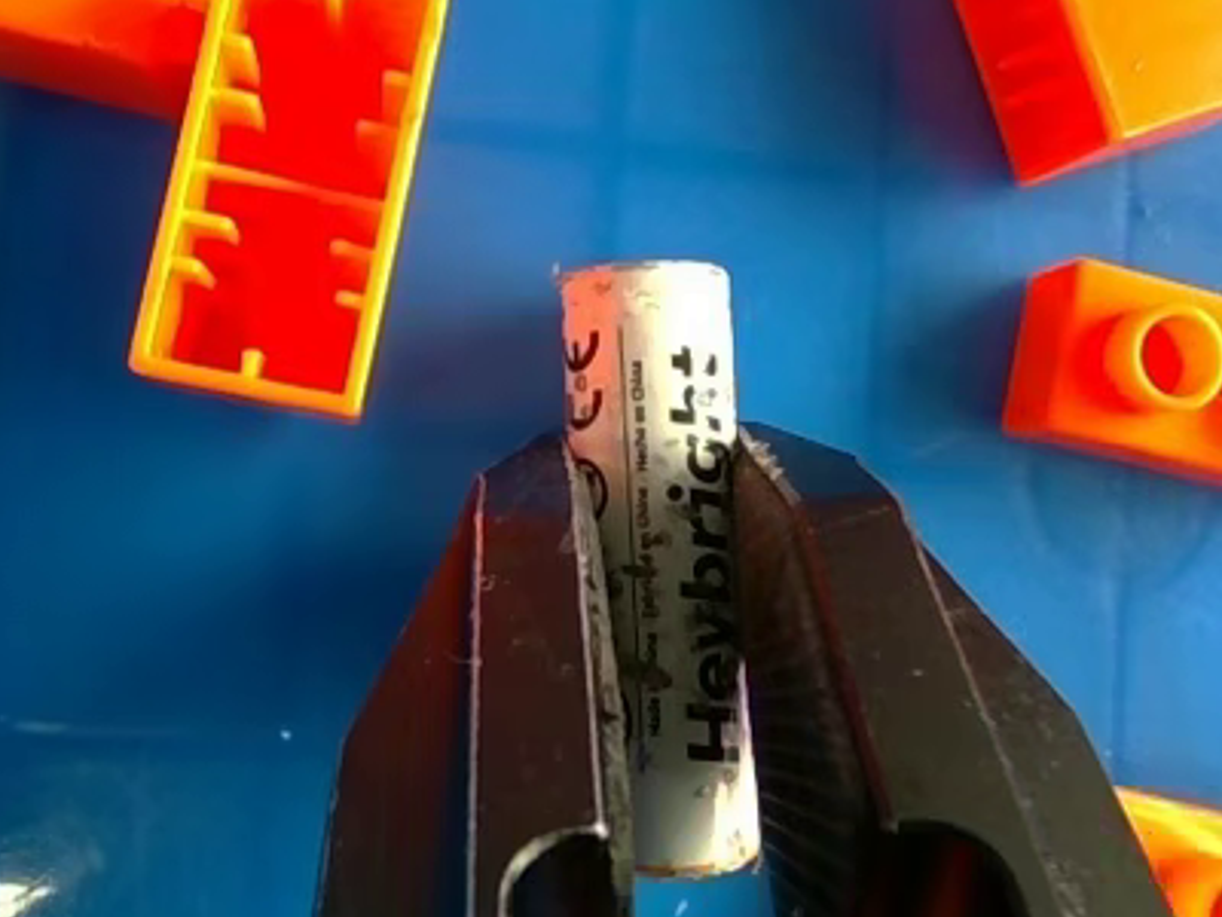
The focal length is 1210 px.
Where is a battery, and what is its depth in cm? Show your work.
Pixel: (652, 548)
Endpoints: (643, 265), (675, 875)
Size in the image = √((675 - 643)² + (875 - 265)²) = 611 px
Physical size ≈ 4.9 cm
Depth = focal length · physical size / size in the image = 1210 · 4.9 / 611 = 9.7 cm
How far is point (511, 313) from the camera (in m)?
0.117
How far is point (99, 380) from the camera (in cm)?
11.0
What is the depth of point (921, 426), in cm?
12.2
